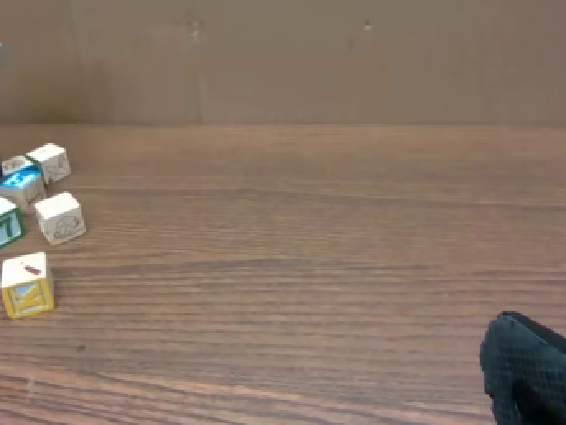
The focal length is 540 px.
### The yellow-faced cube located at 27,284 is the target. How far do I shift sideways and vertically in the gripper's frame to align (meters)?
left by 0.139 meters, then down by 0.168 meters

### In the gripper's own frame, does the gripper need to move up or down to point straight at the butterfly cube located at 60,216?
down

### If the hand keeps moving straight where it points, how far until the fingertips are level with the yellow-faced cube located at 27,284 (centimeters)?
21.7 centimeters

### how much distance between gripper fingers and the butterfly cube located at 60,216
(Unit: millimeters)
373 millimeters

